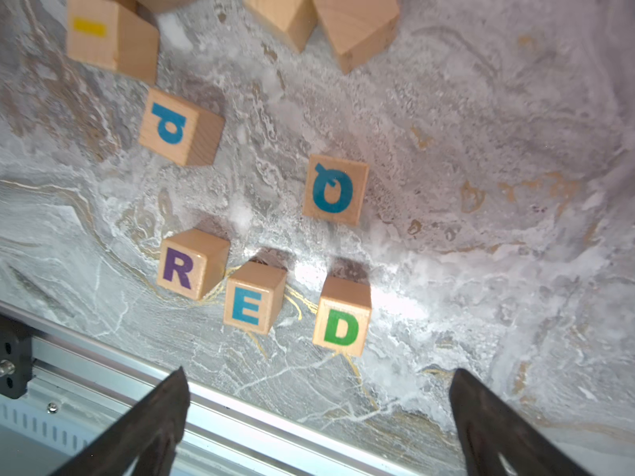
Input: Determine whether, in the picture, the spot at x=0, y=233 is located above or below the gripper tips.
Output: above
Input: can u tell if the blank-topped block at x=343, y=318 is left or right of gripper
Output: right
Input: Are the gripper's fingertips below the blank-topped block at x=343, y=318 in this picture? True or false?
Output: true
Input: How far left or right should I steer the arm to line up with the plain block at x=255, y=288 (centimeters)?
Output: 3.5 left
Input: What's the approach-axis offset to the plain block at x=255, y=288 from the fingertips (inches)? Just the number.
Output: 2.5
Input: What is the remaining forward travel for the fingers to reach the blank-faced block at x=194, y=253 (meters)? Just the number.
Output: 0.072
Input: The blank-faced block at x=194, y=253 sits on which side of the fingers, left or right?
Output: left
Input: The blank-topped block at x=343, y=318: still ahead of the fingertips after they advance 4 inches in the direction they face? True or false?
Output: false
